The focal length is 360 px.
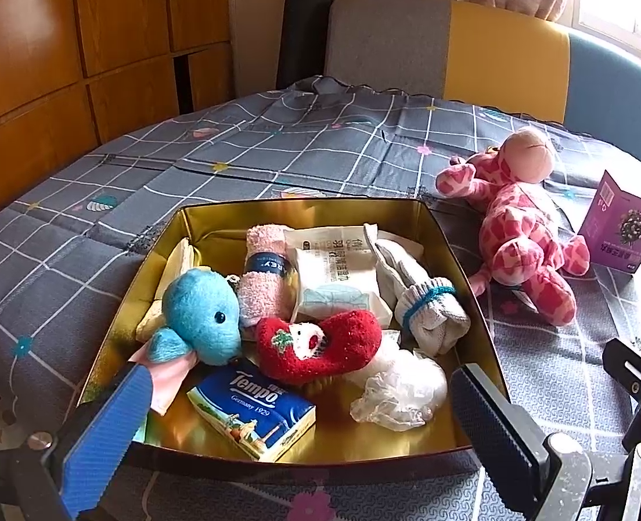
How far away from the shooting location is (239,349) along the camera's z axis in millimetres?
243

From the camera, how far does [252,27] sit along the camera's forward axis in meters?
1.231

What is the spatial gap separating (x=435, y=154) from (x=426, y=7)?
0.605 m

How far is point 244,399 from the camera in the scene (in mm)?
219

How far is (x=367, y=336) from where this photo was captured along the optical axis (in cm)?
23.2

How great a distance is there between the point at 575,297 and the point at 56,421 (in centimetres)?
53.5

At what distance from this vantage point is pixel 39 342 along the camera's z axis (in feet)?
0.890

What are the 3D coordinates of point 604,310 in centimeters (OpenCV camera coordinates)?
(31.7, 5.5, 30.0)

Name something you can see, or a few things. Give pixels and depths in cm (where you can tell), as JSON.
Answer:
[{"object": "gold tin box", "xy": [303, 214], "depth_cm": 39.4}, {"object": "Tempo tissue pack", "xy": [254, 409], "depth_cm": 21.3}, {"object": "crumpled clear bag", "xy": [399, 388]}, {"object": "blue plush elephant", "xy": [201, 316], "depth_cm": 23.0}, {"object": "pink rolled towel", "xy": [265, 275], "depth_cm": 30.0}]

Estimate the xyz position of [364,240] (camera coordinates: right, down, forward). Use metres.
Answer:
(0.038, -0.018, 0.310)

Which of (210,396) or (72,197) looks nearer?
(210,396)

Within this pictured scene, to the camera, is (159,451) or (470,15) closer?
(159,451)

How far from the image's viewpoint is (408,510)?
0.181 metres

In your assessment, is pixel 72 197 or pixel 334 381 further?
pixel 72 197

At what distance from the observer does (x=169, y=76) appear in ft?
3.337

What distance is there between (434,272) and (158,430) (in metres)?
0.286

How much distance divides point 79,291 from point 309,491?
0.319 metres

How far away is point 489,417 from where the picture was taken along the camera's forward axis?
0.267 feet
